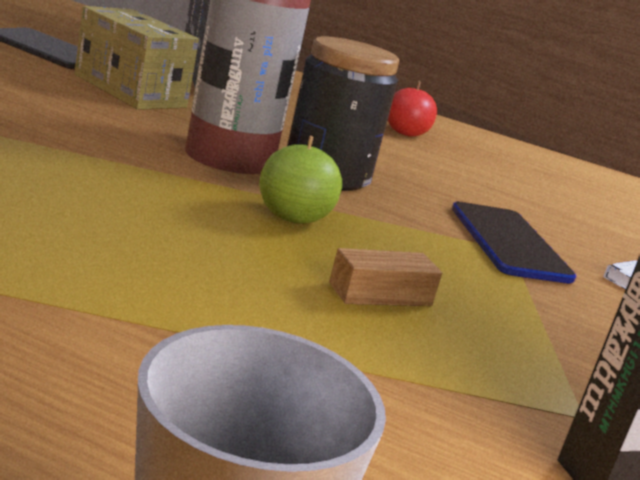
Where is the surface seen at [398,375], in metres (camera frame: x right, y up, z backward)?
(0.048, -0.082, -0.526)

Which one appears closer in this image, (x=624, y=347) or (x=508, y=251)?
(x=624, y=347)

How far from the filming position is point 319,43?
30.97 inches

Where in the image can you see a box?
(135, 58)

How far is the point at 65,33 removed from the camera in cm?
116.0

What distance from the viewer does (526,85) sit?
438.2cm

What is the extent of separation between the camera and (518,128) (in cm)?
444.6

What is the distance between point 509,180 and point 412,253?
38.8cm

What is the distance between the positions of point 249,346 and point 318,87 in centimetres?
50.3

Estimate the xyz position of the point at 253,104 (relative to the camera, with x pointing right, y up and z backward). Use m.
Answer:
(-0.060, 0.121, -0.776)

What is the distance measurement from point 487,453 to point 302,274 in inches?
8.20

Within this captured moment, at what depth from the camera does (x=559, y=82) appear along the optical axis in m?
4.262

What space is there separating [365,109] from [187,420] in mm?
515

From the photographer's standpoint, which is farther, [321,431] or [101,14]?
[101,14]

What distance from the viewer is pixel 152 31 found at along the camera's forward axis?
0.910 m

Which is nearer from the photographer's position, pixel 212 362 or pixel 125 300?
pixel 212 362

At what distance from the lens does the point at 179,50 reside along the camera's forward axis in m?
0.920

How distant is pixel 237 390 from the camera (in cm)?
31.9

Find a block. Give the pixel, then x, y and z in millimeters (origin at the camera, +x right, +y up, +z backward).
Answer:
[384, 277], at (45, -26, -601)
